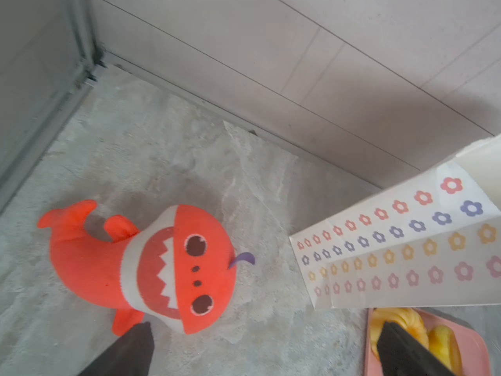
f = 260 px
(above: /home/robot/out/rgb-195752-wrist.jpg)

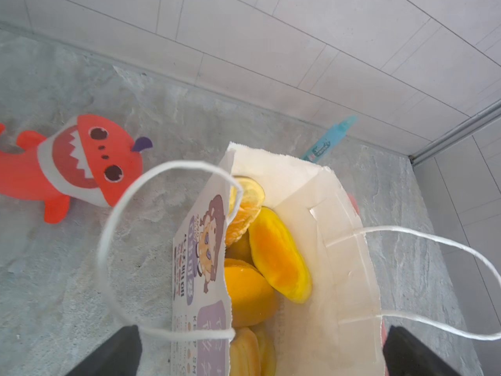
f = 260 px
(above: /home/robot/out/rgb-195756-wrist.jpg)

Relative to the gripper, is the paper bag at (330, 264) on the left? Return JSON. {"answer": false}
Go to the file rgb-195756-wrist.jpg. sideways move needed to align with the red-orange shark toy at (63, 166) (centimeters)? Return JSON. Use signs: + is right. {"right_cm": -25.9}
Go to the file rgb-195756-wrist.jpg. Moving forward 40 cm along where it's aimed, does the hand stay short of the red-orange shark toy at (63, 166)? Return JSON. {"answer": false}
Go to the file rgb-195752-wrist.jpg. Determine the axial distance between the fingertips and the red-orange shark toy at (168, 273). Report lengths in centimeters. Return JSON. {"answer_cm": 13.6}
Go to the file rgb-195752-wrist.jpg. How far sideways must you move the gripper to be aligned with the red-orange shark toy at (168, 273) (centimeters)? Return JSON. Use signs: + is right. {"right_cm": -9.7}
